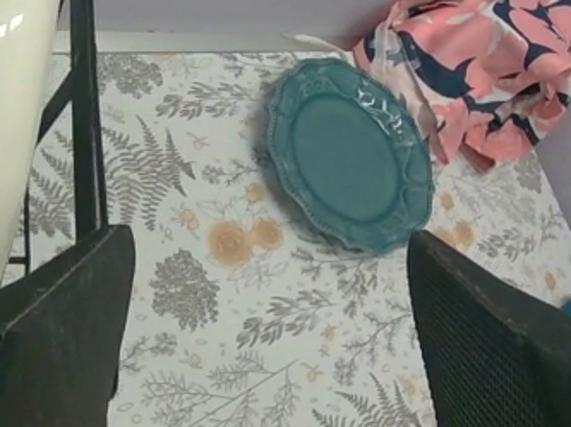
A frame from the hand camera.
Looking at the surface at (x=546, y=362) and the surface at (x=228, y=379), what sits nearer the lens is the surface at (x=546, y=362).
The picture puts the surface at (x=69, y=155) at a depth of 50.4 centimetres.
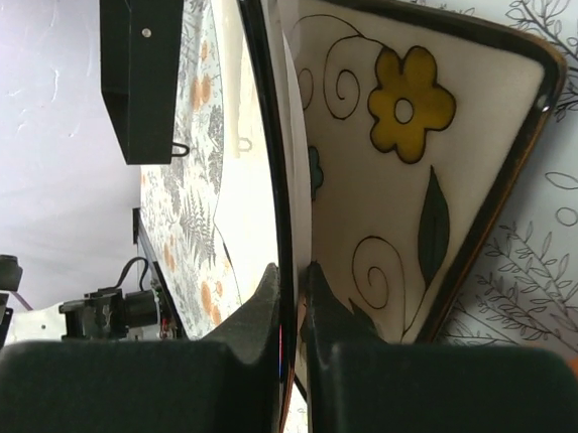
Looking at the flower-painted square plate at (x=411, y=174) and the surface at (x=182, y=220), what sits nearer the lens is the flower-painted square plate at (x=411, y=174).
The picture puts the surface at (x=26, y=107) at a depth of 74.1 centimetres.
